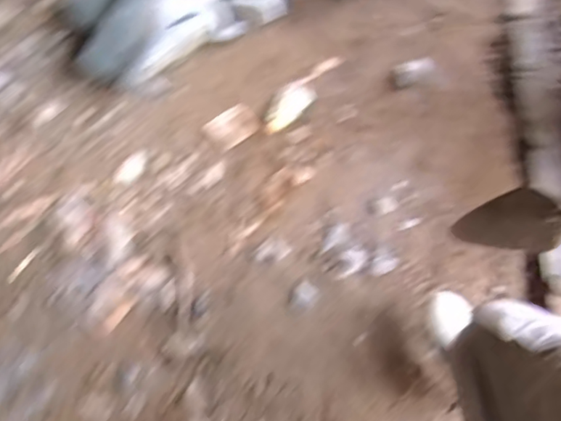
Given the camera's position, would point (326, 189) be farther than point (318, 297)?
Yes

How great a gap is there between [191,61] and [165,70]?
86mm

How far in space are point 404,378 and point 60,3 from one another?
5.005 ft

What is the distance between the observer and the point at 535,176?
4.852 feet

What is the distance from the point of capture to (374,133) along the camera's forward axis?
62.06 inches

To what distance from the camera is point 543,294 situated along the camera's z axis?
1.36m

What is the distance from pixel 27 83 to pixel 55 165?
1.080 ft

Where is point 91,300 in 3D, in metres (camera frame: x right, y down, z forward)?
(-0.483, 0.229, 1.434)

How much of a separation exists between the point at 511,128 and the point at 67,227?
1.23 metres

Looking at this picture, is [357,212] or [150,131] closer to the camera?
[357,212]

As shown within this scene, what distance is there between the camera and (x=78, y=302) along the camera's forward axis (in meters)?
1.43

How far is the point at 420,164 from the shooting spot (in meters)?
1.56

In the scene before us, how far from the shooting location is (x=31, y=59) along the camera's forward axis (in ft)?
5.80

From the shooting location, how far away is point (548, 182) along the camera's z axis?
4.769 ft

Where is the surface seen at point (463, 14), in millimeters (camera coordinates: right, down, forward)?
(578, -620, 1737)

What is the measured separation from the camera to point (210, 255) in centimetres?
146.4

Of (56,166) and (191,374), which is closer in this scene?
(191,374)

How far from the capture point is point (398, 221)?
144.4cm

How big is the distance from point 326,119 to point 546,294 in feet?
2.48

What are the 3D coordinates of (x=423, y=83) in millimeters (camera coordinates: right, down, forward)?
(419, -373, 1614)

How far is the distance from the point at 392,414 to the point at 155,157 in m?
0.93
